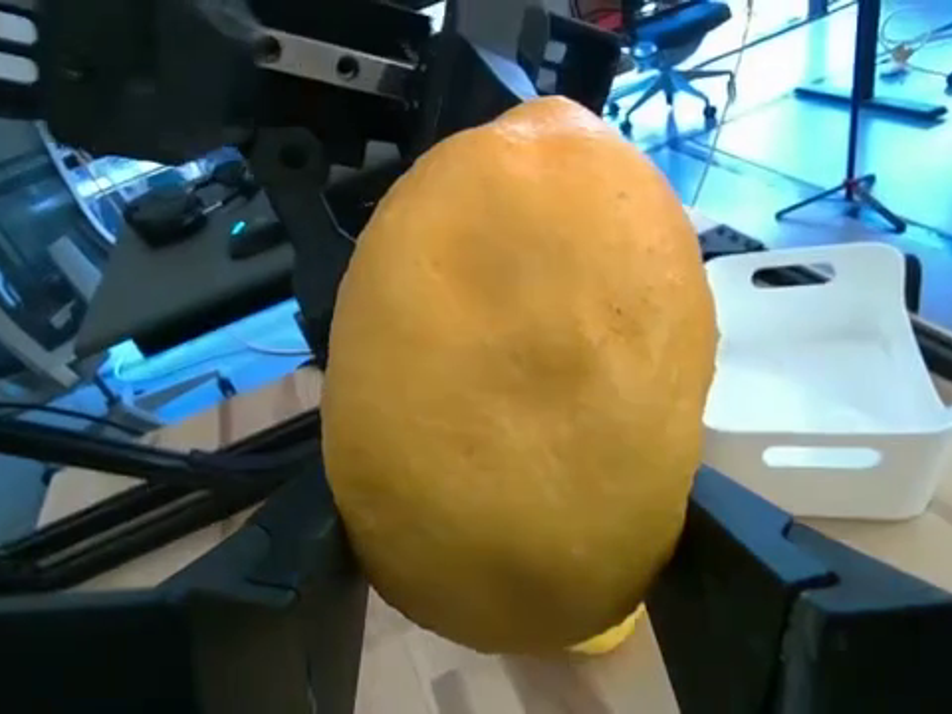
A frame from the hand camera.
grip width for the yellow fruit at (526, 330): 4.6 centimetres.
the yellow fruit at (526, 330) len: 7.2 centimetres.
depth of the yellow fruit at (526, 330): 7.1 centimetres.
